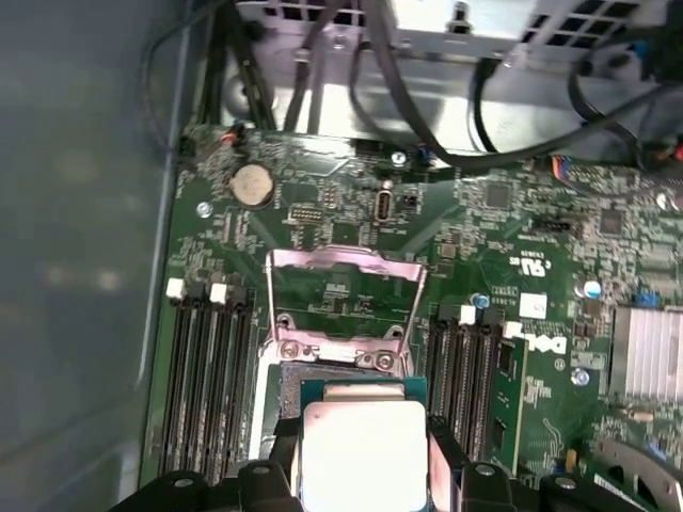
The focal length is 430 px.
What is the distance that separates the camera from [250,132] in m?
0.22

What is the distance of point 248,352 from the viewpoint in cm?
20.8

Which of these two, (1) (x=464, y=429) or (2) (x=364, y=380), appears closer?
(2) (x=364, y=380)

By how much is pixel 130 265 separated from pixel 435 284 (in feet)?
0.47

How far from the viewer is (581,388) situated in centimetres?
20.8

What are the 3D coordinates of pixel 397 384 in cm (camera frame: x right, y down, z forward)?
(2.1, 4.5, 15.3)

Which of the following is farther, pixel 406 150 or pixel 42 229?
pixel 406 150

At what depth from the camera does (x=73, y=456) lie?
0.15 m

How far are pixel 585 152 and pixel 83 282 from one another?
24.4 cm

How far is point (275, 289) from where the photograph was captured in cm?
21.1

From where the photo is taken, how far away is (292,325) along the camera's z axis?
0.21 m

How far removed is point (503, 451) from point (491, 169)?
0.437 ft

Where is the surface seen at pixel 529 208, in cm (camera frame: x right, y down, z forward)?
(9.6, -2.6, 21.2)

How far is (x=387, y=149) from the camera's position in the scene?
0.701 feet

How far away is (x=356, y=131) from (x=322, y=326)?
10.6 centimetres

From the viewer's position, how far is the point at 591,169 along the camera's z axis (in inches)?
8.38

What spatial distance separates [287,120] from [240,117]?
2.7 cm

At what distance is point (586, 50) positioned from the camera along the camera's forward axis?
22.1 cm

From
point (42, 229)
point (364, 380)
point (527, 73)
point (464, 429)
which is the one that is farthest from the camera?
point (527, 73)

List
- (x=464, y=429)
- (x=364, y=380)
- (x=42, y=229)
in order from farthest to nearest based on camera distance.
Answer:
(x=464, y=429), (x=364, y=380), (x=42, y=229)

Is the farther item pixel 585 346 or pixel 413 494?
pixel 585 346

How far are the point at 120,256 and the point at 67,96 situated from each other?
0.215 feet

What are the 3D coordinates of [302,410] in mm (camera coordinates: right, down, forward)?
(-13, 52, 147)
